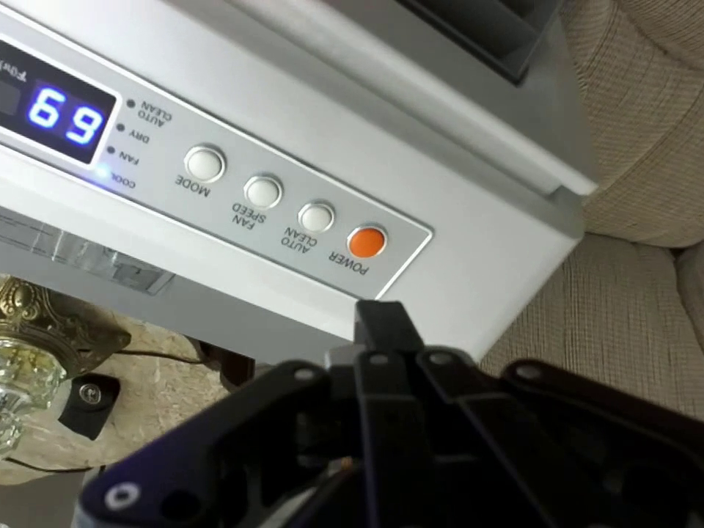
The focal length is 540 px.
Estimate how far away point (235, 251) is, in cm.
23.0
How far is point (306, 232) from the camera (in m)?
0.227
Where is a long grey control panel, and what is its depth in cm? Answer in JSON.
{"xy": [158, 158], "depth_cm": 20.2}
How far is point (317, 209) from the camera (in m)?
0.219
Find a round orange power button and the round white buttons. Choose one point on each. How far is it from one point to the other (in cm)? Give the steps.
Round orange power button: pixel (366, 242), depth ~ 23.2 cm
Round white buttons: pixel (263, 193), depth ~ 21.3 cm
Difference across the image ~ 4.7 cm
Depth difference = 23.2 - 21.3 = 1.9 cm
Straight-line distance = sqrt(difference across the image**2 + depth difference**2) = sqrt(4.7**2 + 1.9**2) = 5.1 cm
